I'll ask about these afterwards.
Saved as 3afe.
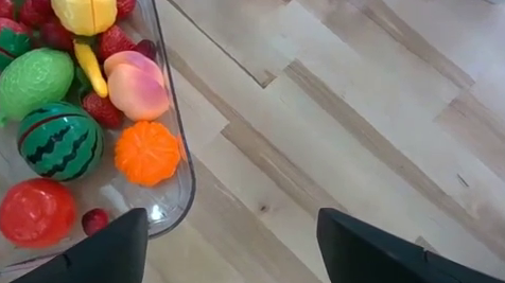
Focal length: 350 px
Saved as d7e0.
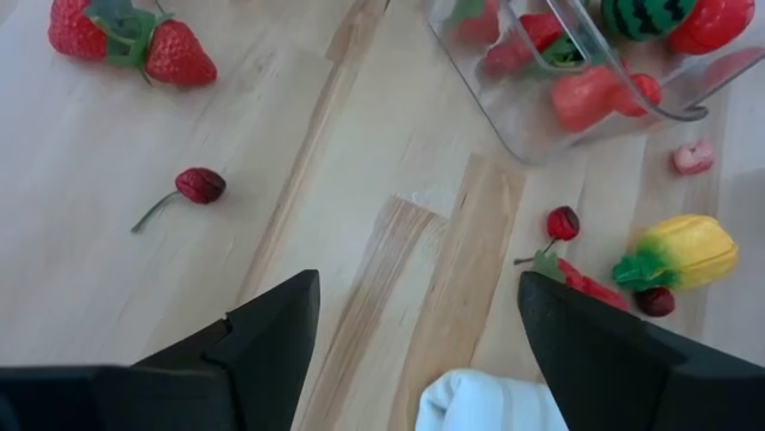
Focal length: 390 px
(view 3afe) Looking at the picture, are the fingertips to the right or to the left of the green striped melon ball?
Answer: right
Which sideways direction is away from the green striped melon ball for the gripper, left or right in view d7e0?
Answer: left
